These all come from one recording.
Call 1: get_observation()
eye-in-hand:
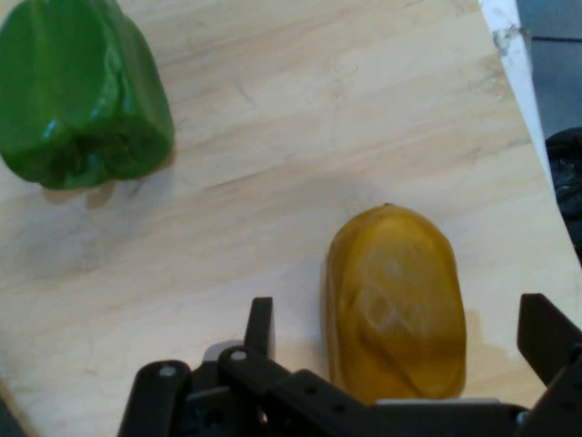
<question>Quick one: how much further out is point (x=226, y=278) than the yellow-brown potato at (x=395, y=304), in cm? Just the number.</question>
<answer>7</answer>
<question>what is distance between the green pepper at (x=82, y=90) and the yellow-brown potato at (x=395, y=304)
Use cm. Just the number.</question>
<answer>15</answer>
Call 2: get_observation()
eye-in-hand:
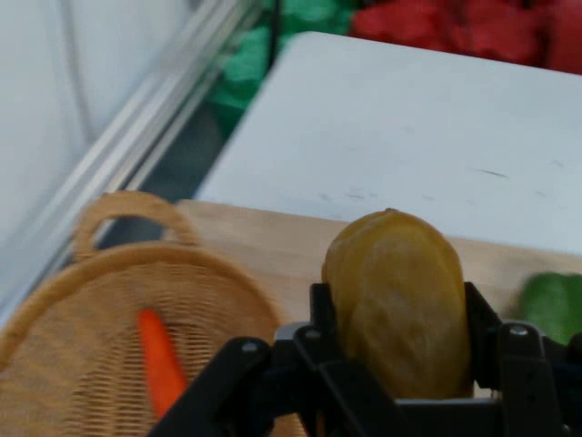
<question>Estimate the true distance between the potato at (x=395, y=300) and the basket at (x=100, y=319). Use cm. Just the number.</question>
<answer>40</answer>
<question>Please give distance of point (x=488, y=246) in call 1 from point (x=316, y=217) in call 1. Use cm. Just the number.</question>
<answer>8</answer>
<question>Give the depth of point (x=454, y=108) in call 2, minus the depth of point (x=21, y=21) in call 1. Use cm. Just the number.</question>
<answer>39</answer>
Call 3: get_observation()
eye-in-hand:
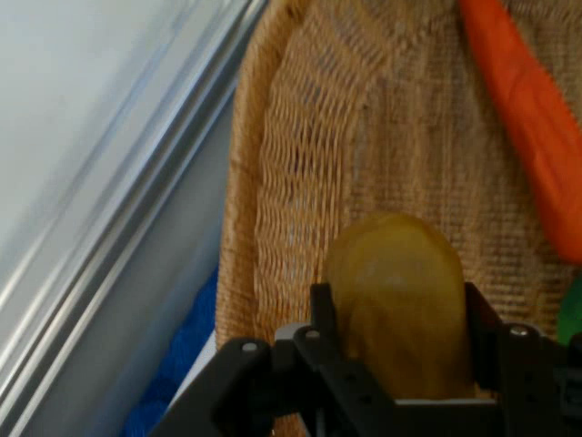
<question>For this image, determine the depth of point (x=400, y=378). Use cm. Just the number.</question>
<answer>15</answer>
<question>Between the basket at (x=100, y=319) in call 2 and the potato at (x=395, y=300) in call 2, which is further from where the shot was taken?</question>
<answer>basket</answer>
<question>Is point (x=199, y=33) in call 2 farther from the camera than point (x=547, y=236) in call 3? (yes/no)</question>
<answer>Yes</answer>
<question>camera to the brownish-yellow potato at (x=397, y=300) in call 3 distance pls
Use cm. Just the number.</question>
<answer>15</answer>
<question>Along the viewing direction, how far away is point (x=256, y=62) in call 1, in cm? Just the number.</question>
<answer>29</answer>
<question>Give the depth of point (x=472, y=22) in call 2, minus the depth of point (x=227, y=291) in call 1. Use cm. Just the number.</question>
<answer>71</answer>
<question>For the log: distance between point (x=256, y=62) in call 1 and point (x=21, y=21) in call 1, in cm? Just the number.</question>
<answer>11</answer>
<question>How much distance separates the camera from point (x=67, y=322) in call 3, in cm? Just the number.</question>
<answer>42</answer>
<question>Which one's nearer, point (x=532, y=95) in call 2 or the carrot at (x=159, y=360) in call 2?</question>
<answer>carrot at (x=159, y=360) in call 2</answer>
